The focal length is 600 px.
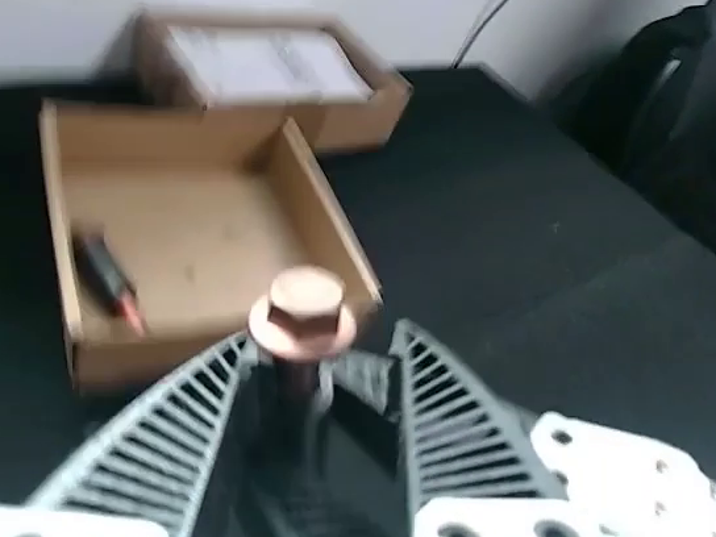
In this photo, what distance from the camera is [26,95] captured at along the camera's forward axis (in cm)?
39.8

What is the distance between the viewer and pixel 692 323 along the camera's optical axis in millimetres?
467

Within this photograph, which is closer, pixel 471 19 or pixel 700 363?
pixel 700 363

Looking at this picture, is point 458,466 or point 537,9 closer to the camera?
point 458,466

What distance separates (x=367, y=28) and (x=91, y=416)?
1.580ft

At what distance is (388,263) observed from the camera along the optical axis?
38.4 cm

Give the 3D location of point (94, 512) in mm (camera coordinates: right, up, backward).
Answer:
(-36, -33, -81)

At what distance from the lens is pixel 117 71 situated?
1.547 ft

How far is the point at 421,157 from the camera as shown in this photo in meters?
0.491

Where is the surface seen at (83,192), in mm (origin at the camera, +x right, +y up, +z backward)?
(-162, 45, -345)

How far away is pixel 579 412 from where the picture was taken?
358mm

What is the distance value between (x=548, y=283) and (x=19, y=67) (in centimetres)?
41.1

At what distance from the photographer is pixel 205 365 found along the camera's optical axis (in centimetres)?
11.5

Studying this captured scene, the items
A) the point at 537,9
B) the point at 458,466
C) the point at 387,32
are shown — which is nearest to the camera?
the point at 458,466

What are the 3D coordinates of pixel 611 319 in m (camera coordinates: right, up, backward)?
(0.176, -0.035, -0.431)

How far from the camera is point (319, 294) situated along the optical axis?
4.68 inches

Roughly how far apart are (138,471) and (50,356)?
0.720 feet

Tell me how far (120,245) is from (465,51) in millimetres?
533

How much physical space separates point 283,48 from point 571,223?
0.281 metres

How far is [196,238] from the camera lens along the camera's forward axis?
35.5cm

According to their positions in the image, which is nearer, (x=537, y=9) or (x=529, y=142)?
(x=529, y=142)

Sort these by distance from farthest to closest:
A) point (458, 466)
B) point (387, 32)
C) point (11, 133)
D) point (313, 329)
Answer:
point (387, 32) > point (11, 133) > point (313, 329) > point (458, 466)

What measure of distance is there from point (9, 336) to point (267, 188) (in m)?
0.191
